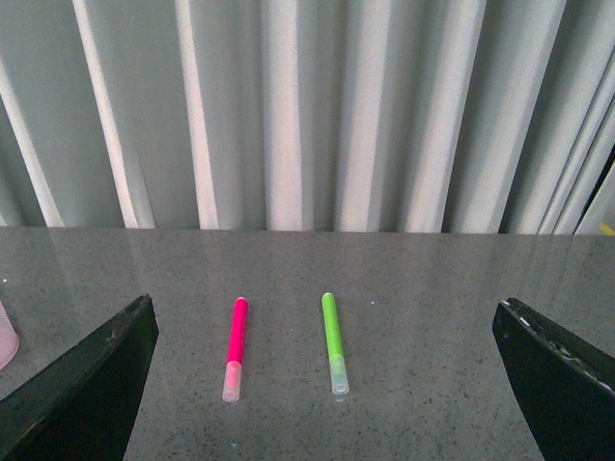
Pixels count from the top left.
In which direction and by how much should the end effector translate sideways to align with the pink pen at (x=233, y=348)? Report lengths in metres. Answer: left by 0.061 metres
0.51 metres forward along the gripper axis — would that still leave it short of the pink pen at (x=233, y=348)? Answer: nope
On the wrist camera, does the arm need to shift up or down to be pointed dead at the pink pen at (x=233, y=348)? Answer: down
